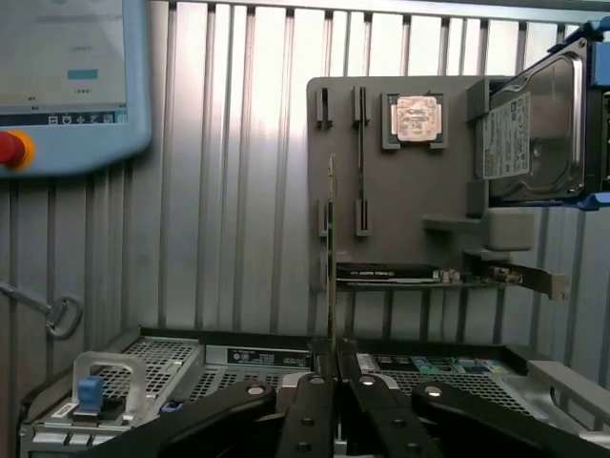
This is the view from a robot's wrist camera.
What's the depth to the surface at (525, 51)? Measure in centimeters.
38.3 cm.
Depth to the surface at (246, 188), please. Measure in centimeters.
38.7 cm.
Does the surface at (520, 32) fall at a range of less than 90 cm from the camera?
Yes.
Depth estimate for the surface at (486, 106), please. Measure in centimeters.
34.1 cm.
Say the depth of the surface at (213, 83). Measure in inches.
15.1 in.
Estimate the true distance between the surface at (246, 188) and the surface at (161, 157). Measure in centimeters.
9.3 cm.
